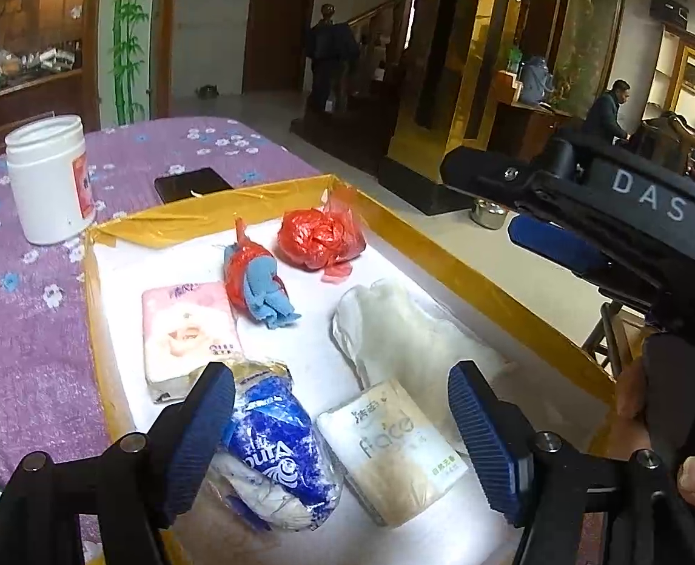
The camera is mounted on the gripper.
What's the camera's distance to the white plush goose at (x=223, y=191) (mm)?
Not in view
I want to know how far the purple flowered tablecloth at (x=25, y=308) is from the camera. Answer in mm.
197 millimeters
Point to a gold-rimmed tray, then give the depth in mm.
(x=466, y=277), 251 millimeters
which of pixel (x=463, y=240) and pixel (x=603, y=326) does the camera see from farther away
Pixel (x=463, y=240)
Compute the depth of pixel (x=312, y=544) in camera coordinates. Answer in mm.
130 millimeters
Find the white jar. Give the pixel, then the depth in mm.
(x=47, y=180), 231 millimeters
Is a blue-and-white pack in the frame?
Yes
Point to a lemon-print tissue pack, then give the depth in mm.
Not in the image
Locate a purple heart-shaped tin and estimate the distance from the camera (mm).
Not in view
